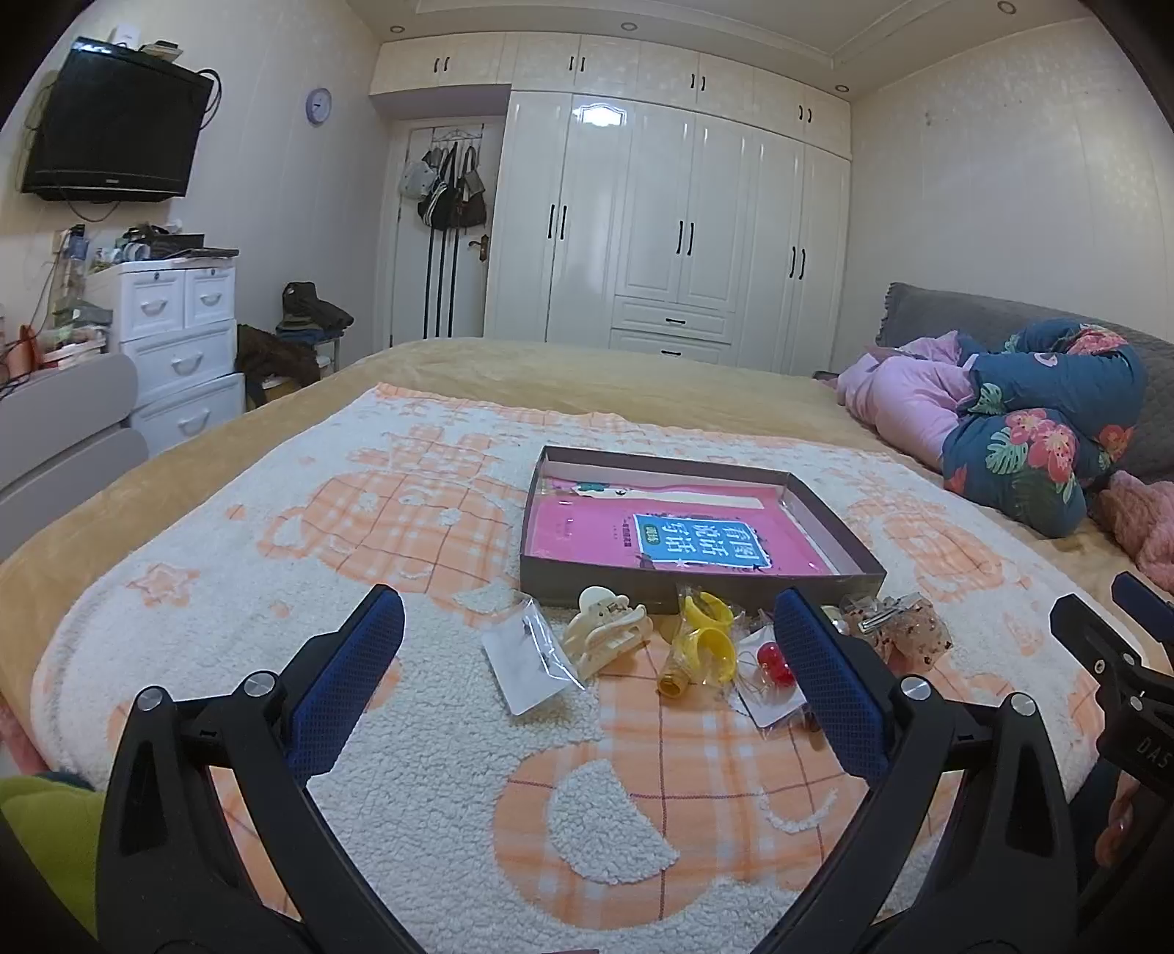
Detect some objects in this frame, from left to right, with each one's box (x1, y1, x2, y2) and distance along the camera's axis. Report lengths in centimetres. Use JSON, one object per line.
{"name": "clear plastic packet", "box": [482, 597, 585, 716], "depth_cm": 22.5}
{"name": "white wardrobe", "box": [485, 90, 850, 375], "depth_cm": 247.9}
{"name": "gray open box", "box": [520, 446, 886, 613], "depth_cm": 35.3}
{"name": "pink book", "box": [525, 478, 834, 577], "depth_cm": 43.5}
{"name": "white drawer cabinet", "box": [609, 330, 733, 365], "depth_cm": 277.8}
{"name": "clear plastic packet", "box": [657, 586, 746, 699], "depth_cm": 24.0}
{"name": "clear plastic packet", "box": [733, 612, 806, 732], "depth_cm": 22.9}
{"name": "clear plastic packet", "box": [842, 592, 952, 674], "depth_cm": 20.9}

